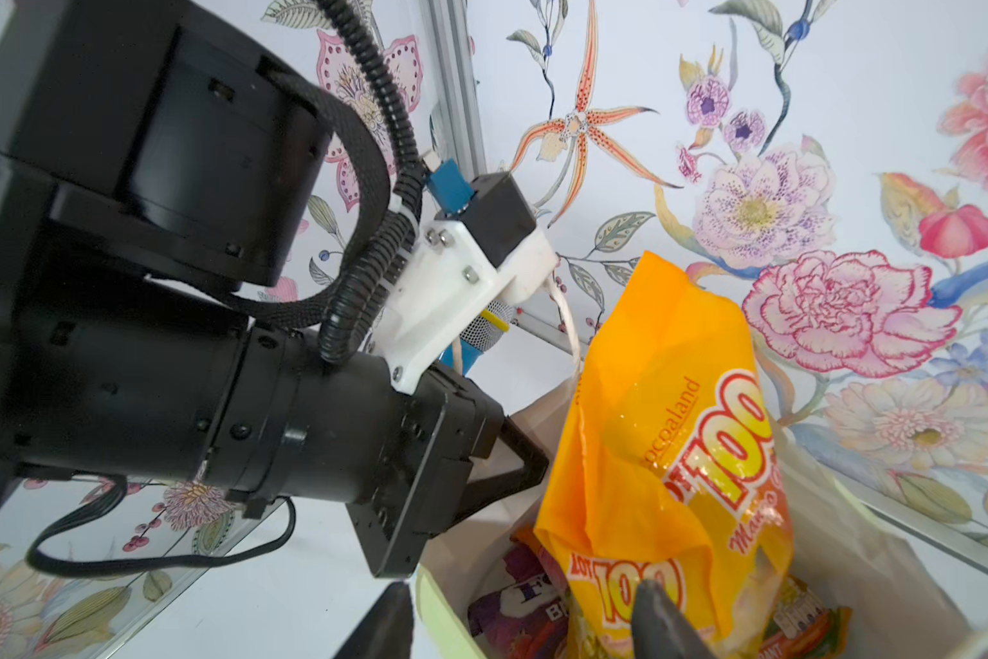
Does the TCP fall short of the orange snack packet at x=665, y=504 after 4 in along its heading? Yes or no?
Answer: no
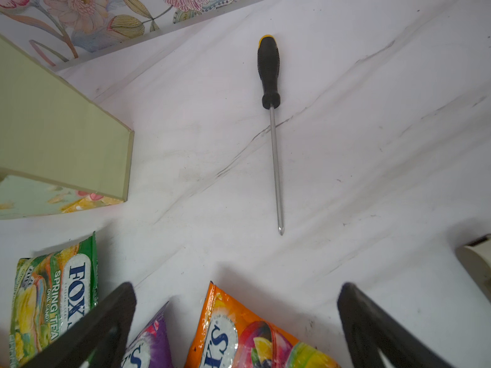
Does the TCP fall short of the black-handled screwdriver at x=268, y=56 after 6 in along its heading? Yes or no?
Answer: yes
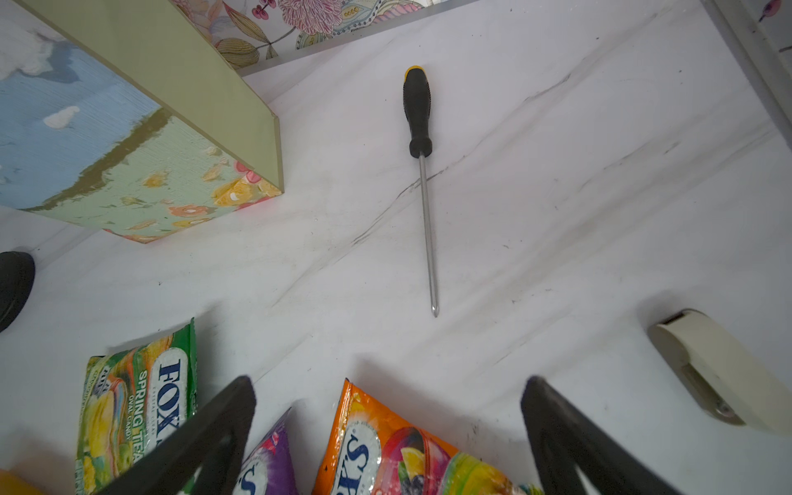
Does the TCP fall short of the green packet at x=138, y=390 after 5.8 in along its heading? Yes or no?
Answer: no
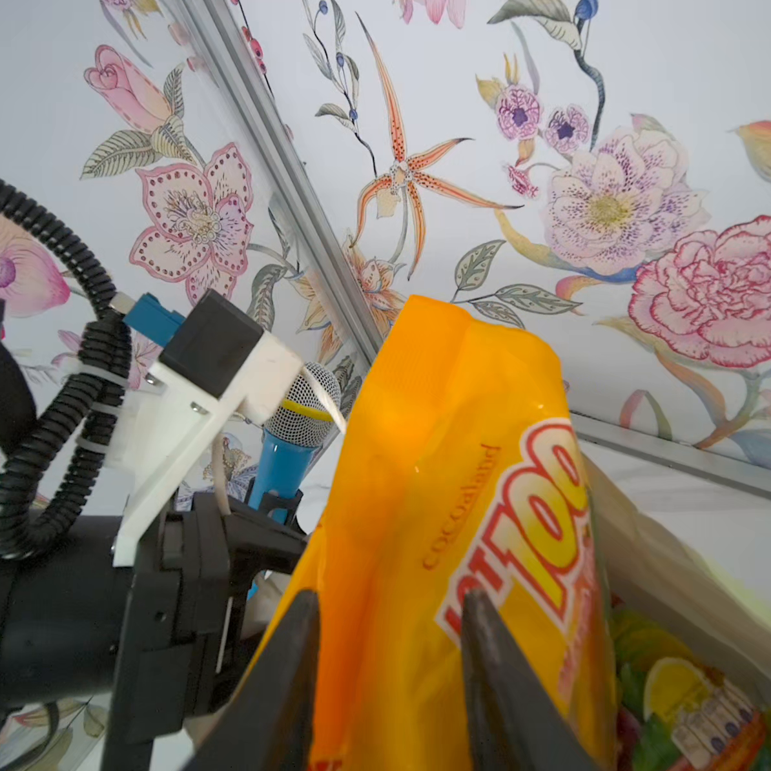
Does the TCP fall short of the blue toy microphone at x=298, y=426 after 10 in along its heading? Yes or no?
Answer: no
